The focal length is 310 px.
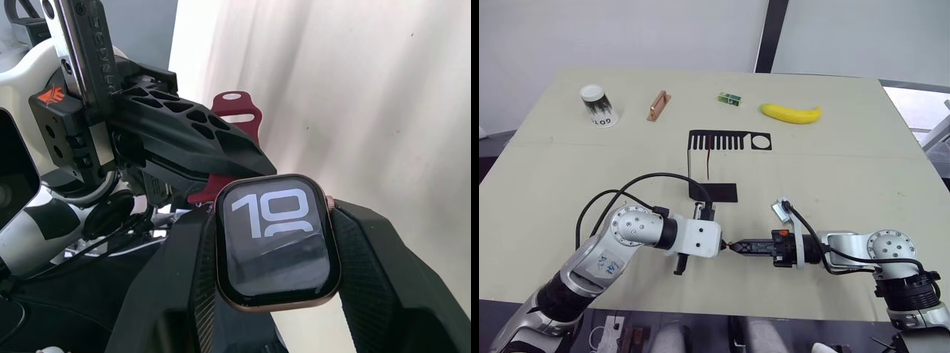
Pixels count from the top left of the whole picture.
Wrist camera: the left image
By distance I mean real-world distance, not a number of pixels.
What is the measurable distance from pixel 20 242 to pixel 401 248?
0.983ft

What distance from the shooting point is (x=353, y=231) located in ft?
0.25

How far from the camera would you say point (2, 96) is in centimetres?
11.8

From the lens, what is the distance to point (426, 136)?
0.403 feet

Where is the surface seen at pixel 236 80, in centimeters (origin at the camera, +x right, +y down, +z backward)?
(0.1, -9.8, -32.1)

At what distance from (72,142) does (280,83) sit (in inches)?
6.31

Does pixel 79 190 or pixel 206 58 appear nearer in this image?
pixel 79 190

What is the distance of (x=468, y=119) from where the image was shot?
0.357ft

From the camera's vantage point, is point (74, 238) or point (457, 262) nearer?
point (457, 262)

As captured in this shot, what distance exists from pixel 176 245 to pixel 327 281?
41 millimetres

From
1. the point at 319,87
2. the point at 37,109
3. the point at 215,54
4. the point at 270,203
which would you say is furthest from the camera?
the point at 215,54

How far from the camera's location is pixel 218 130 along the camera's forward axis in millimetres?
109

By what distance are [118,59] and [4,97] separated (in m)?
0.05

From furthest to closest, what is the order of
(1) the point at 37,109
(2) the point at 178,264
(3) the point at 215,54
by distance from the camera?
(3) the point at 215,54 → (1) the point at 37,109 → (2) the point at 178,264

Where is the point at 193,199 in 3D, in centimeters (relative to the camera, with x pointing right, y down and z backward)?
(-1.5, 0.8, -11.3)

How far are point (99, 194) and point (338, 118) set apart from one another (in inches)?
8.82

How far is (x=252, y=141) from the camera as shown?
112 mm

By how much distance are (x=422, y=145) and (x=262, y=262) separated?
86 mm

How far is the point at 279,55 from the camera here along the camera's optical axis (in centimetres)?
24.1

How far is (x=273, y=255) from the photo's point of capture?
0.09 metres

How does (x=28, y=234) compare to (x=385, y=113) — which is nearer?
(x=385, y=113)

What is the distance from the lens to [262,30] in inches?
10.73

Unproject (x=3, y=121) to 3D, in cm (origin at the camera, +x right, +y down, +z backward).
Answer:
(-8.2, -2.0, -11.1)
